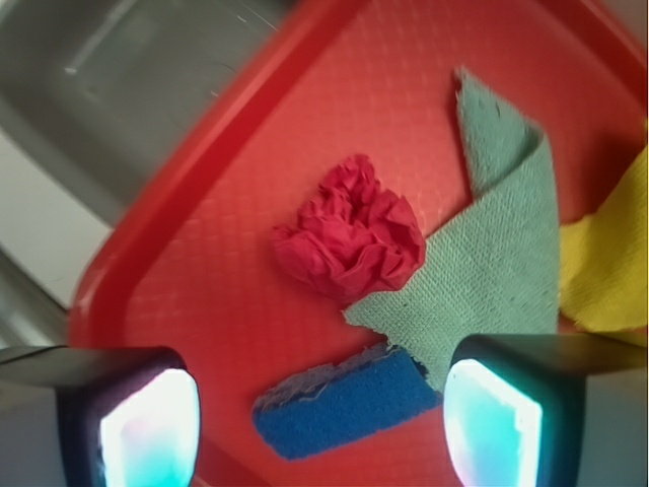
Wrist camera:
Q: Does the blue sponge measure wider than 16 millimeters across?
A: Yes.
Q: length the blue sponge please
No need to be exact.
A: 76 millimeters.
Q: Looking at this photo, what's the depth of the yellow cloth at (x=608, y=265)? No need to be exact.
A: 141 millimeters.
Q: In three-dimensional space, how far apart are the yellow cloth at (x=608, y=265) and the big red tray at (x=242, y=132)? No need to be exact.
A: 178 millimeters.
